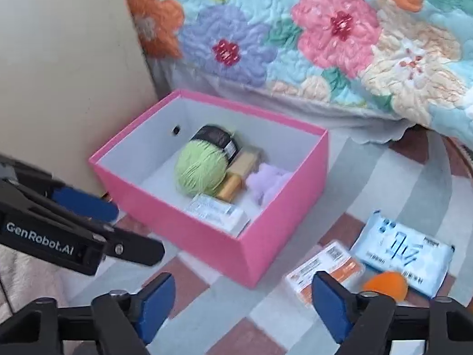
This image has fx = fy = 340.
Which of the orange sponge or the green yarn ball survives longer if the picture is cropped upward from its bottom?
Answer:
The green yarn ball.
With the camera looking straight north, which compass direction, east or west, leads from the green yarn ball toward the orange sponge?
Answer:
East.
After rotating the image 360 degrees, does the orange sponge appear to the left of the green yarn ball?
Answer:
No.
